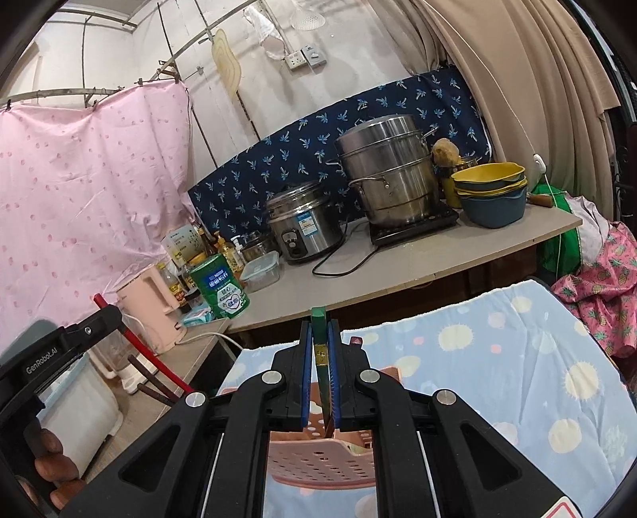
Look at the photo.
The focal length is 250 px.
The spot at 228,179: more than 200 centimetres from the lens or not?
Nope

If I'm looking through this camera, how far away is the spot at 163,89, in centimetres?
I'd estimate 83.2 centimetres.

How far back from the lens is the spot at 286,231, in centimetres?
The spot at 286,231 sits about 84.1 centimetres away.

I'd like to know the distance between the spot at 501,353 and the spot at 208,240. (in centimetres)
It comes to 117.6 centimetres.

